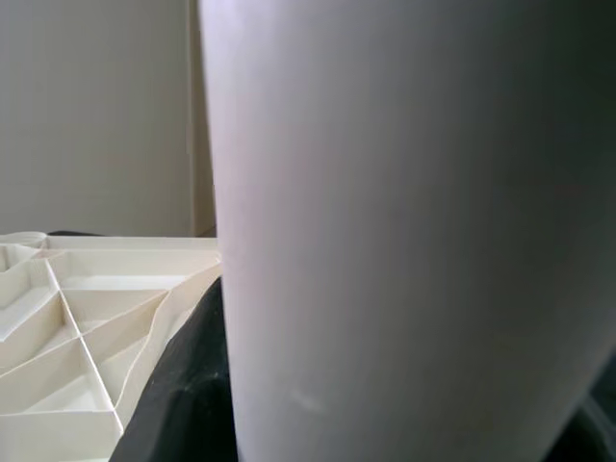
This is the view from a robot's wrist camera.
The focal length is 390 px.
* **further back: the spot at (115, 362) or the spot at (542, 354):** spot at (115, 362)
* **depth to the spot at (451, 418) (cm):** 6.2
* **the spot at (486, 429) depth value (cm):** 6.3
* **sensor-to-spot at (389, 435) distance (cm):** 6.2
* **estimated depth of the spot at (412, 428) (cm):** 6.2
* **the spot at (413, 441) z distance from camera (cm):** 6.3
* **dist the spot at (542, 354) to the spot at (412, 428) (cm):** 2.3
